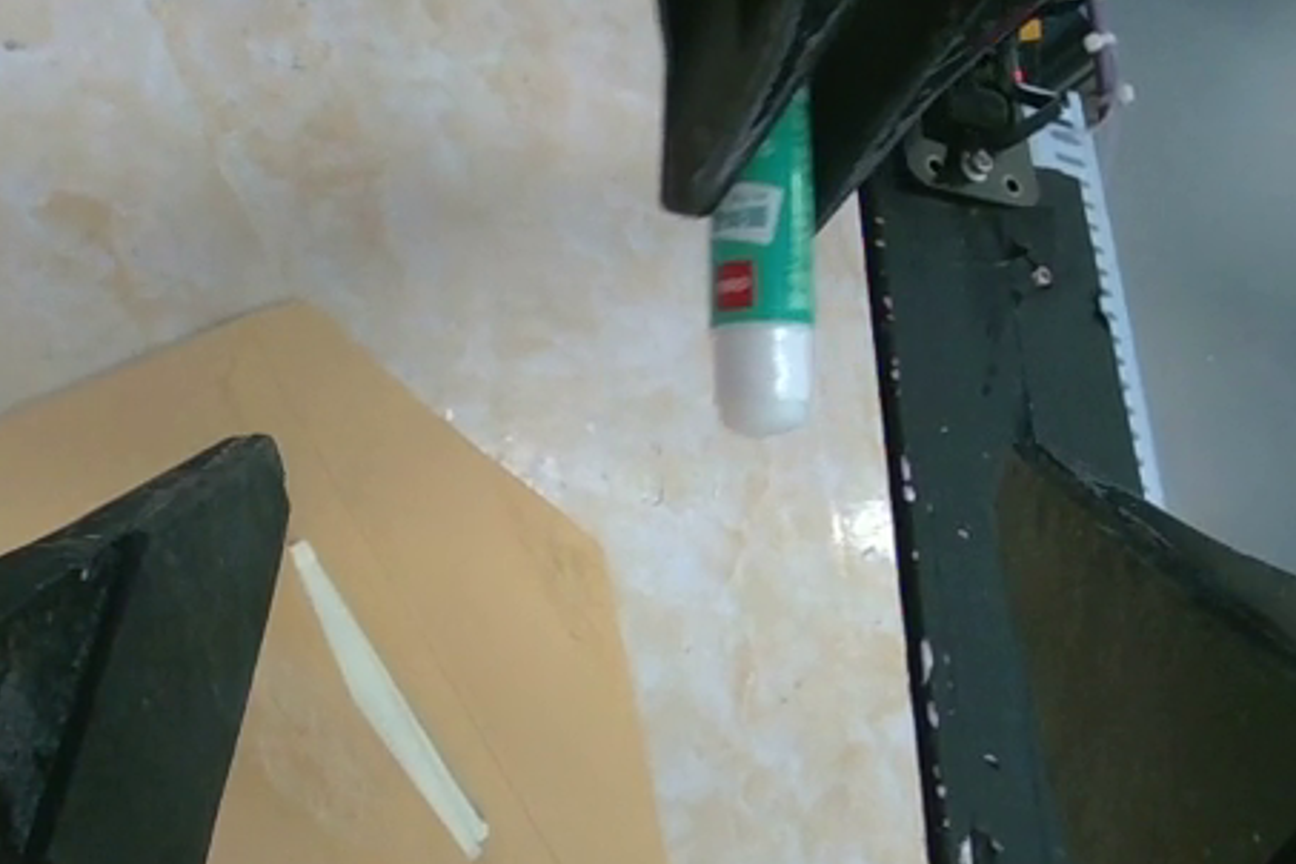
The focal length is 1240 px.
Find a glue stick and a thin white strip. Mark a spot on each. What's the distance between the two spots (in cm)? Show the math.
Glue stick: at (765, 210), depth: about 22.3 cm
Thin white strip: at (379, 696), depth: about 33.4 cm
Offset in the image plane: about 15.3 cm
Depth offset = 33.4 - 22.3 = 11.1 cm
Total distance = sqrt(offset in the image plane^2 + depth offset^2) = sqrt(15.3^2 + 11.1^2) = 18.9 cm
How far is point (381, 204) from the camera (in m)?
0.40
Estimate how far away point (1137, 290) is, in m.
0.54
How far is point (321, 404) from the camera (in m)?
0.36
